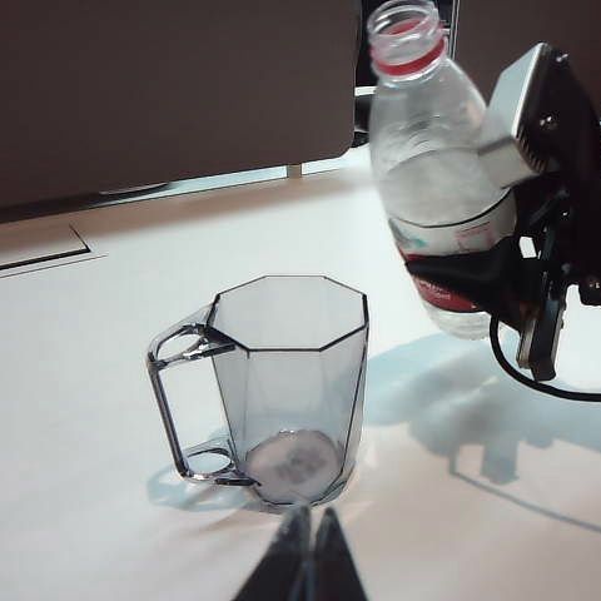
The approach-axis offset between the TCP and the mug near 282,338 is 20.4 cm.
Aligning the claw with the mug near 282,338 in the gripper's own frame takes 4.2 cm to the left and 9.3 cm down.
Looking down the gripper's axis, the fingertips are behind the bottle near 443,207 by 21.8 cm.
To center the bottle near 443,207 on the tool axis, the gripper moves 4.6 cm to the right and 2.1 cm down.
